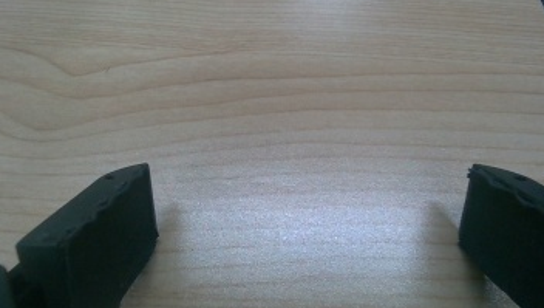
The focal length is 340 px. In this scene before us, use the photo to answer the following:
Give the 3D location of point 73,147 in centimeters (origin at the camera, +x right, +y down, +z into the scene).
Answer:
(-6.8, -0.2, 11.6)

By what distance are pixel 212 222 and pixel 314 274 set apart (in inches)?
1.35

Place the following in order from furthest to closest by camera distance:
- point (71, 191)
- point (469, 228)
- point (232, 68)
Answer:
point (232, 68), point (71, 191), point (469, 228)

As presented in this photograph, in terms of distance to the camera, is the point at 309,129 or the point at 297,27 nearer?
the point at 309,129

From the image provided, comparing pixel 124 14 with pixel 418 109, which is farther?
pixel 124 14

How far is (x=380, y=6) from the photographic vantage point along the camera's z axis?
0.146 meters

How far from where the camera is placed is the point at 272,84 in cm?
12.7

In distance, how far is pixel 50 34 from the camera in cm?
14.1

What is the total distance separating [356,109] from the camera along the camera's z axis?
0.400 feet

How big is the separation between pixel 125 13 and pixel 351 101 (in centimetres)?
10.4

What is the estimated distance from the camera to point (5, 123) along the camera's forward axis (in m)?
0.121

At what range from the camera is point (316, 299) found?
0.304 ft

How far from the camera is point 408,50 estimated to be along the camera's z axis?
135mm

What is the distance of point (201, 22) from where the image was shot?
0.143 m

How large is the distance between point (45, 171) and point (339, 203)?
97 mm

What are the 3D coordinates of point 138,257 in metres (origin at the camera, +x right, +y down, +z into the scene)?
(-0.031, 0.024, 0.078)

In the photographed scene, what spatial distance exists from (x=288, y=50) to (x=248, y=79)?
2.2 cm

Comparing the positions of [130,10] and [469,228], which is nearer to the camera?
[469,228]

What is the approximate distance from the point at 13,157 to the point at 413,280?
134mm

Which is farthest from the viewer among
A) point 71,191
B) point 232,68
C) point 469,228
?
point 232,68

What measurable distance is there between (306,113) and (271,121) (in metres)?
0.013

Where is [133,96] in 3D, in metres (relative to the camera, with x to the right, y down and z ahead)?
(-0.051, -0.021, 0.126)

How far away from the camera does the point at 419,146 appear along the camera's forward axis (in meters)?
0.115
